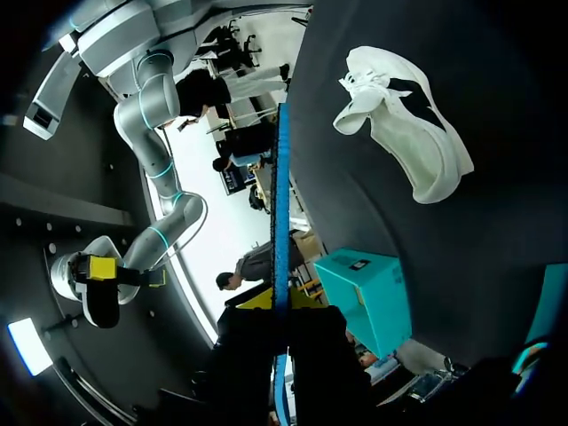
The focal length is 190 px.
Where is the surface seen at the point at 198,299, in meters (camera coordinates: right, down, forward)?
(-1.567, 1.528, 3.004)

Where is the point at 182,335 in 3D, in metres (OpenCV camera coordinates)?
(-1.776, 2.100, 2.486)

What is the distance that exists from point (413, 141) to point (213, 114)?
3910 mm

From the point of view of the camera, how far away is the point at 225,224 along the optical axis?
3.194m

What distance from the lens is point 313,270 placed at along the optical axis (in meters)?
3.297

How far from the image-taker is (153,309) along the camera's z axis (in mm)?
2377

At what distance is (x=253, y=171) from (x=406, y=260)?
2.562 meters

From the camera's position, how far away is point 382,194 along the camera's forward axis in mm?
404

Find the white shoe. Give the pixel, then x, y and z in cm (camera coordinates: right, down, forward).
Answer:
(404, 129), at (16.1, -11.7, 18.9)

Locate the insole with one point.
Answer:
[282,240]

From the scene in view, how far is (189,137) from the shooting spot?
3.186 meters

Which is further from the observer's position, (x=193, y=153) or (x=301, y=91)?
(x=193, y=153)

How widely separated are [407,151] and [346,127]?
0.099 m

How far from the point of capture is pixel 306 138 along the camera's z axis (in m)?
0.658

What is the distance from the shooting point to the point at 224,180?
311.3 cm

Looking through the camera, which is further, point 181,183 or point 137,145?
point 181,183

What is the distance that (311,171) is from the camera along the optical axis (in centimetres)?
76.3

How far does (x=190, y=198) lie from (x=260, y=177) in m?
2.464

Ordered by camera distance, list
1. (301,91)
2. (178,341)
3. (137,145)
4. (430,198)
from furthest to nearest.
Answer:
1. (178,341)
2. (301,91)
3. (137,145)
4. (430,198)
